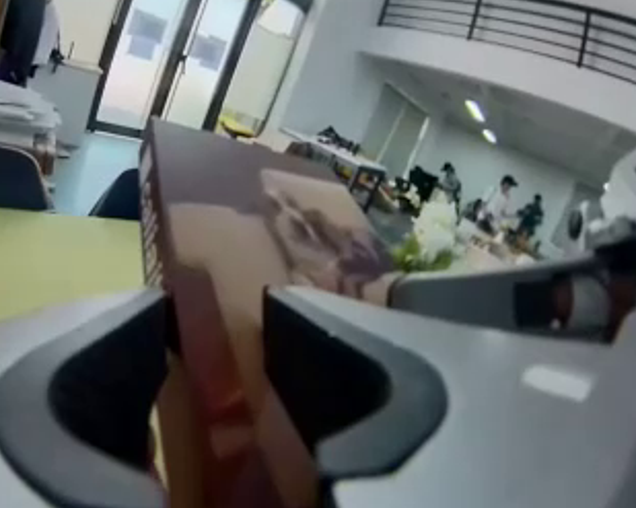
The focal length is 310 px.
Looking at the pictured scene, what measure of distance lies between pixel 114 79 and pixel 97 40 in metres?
0.481

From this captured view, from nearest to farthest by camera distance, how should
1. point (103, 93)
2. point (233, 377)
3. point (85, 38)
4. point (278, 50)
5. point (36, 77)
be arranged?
point (233, 377) < point (36, 77) < point (85, 38) < point (103, 93) < point (278, 50)

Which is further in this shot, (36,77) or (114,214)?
(36,77)

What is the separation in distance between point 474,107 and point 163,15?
5.340 metres

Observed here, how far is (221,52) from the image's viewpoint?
309.8 cm

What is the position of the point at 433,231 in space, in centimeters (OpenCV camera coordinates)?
(19.4, -3.1, 55.2)

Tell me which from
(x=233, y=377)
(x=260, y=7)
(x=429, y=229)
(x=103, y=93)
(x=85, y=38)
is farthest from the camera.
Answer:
(x=260, y=7)

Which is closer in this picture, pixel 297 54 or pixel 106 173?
pixel 106 173

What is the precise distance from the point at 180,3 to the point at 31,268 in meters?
3.518

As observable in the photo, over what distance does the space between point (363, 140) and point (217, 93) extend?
3.409m

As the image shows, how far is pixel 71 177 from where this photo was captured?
1.785 metres

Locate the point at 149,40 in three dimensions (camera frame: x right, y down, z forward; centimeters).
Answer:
(-171.2, -221.9, 237.8)

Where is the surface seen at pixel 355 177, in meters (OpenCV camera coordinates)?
(0.466, -0.882, 3.777)

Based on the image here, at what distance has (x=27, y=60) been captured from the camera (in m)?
1.251

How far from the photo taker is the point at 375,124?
6033 mm

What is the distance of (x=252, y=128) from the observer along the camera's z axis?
13.759 ft

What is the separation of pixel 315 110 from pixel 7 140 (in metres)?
4.209

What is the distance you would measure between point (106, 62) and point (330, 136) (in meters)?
3.058

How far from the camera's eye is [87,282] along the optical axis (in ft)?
1.353

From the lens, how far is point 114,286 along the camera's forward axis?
442mm

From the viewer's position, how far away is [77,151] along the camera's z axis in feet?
6.927

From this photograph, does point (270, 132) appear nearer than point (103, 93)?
No

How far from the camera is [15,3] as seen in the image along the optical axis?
0.966 metres
